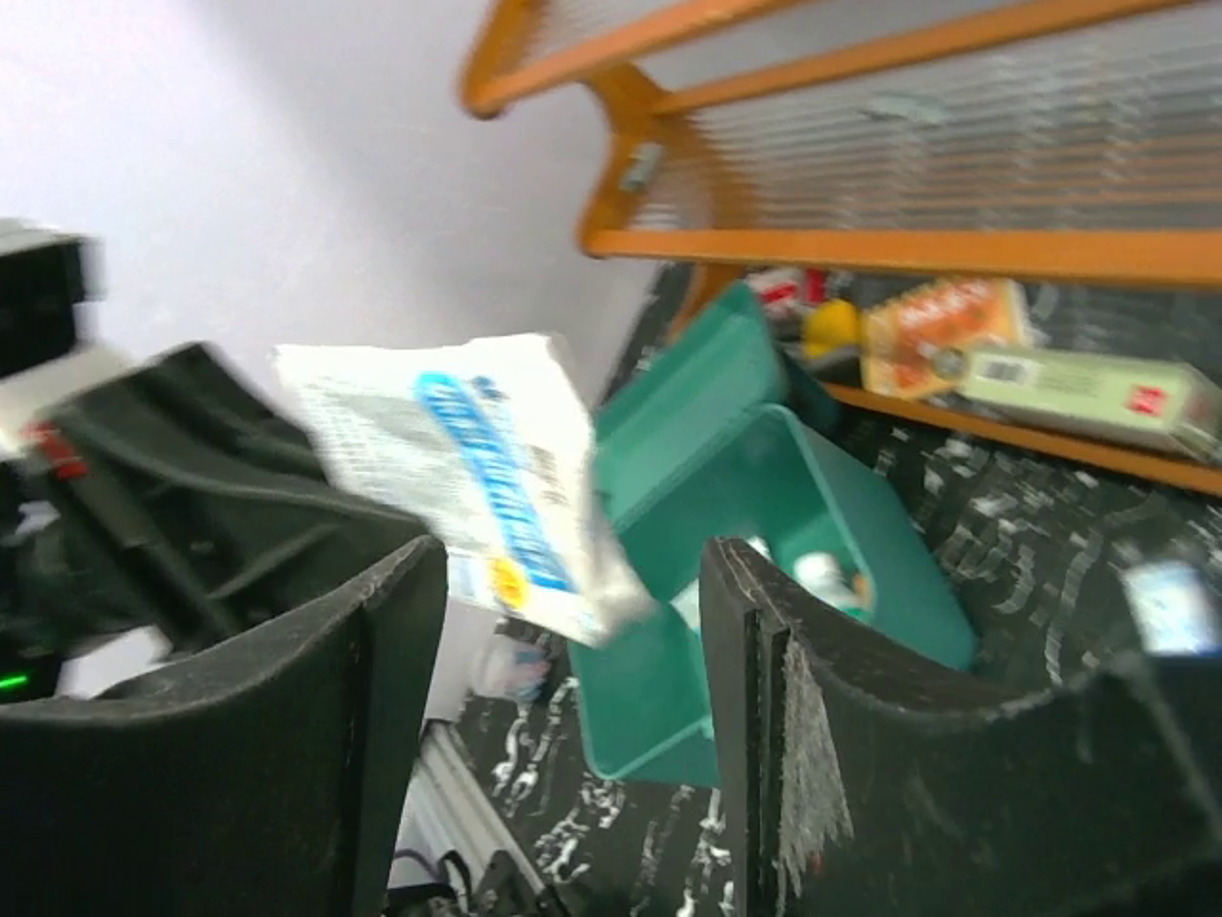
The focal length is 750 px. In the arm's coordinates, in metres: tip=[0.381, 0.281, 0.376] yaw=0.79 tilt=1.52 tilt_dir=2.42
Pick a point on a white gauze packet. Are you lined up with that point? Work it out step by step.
White gauze packet: at (468, 438)
Where the gripper would land if it went straight down: (1168, 789)
Offset right in the picture ≈ -0.038 m
Offset up in the picture ≈ 0.047 m
Picture right, in the arm's axes = (cos(yaw), sin(yaw)) = (cos(0.79), sin(0.79)) = (0.704, 0.710)
Picture up, in the arm's axes = (-sin(yaw), cos(yaw)) = (-0.710, 0.704)
Move = offset right × picture right + offset up × picture up = -0.038 × (0.704, 0.710) + 0.047 × (-0.710, 0.704) = (-0.060, 0.006) m
New position = tip + move = (0.381, 0.281) + (-0.060, 0.006) = (0.321, 0.287) m
Distance to move = √((-0.060)² + 0.006²) = 0.060 m
Lined up (within 0.02 m)? 0.060 ≥ 0.02, so no
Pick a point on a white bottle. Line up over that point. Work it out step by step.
White bottle: at (816, 572)
Where the gripper would land if it went straight down: (1168, 789)
Offset right in the picture ≈ -0.134 m
Offset up in the picture ≈ 0.150 m
Picture right, in the arm's axes = (cos(yaw), sin(yaw)) = (cos(0.79), sin(0.79)) = (0.704, 0.710)
Picture up, in the arm's axes = (-sin(yaw), cos(yaw)) = (-0.710, 0.704)
Move = offset right × picture right + offset up × picture up = -0.134 × (0.704, 0.710) + 0.150 × (-0.710, 0.704) = (-0.201, 0.010) m
New position = tip + move = (0.381, 0.281) + (-0.201, 0.010) = (0.180, 0.291) m
Distance to move = √((-0.201)² + 0.010²) = 0.201 m
Lined up to begin with (within 0.02 m)? 0.201 ≥ 0.02, so no
